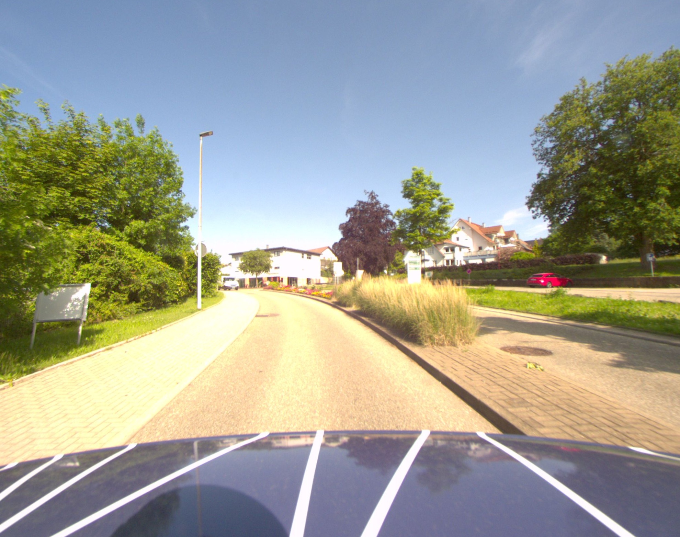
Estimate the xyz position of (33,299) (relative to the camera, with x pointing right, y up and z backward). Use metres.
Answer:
(-5.18, -0.52, -4.93)

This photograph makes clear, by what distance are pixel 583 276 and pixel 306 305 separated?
3084cm

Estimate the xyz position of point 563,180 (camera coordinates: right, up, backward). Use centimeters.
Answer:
(2234, 880, -3328)

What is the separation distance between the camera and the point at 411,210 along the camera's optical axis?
24577 millimetres

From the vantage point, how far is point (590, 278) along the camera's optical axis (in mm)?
31450

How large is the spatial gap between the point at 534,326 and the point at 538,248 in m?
80.2

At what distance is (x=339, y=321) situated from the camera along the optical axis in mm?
10662

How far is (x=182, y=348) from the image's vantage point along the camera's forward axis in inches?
272

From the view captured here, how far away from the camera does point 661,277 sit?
2621 cm

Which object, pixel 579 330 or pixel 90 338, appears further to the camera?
pixel 579 330

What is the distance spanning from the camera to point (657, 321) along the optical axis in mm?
8279

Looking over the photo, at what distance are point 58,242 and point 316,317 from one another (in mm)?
8206

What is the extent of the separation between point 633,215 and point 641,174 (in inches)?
131

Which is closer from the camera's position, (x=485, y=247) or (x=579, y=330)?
(x=579, y=330)

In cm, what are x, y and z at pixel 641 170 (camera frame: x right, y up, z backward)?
(2348, 759, -2626)

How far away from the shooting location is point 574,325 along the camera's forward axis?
9.14 metres

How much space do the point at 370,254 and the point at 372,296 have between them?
48.3 metres

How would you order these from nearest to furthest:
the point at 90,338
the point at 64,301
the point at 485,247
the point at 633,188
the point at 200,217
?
1. the point at 64,301
2. the point at 90,338
3. the point at 200,217
4. the point at 633,188
5. the point at 485,247

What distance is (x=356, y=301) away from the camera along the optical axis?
526 inches

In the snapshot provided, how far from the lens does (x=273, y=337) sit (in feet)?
27.3

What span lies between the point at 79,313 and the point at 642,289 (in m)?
34.2

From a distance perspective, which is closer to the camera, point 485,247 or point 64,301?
point 64,301

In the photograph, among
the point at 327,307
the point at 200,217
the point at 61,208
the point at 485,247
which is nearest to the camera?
the point at 61,208
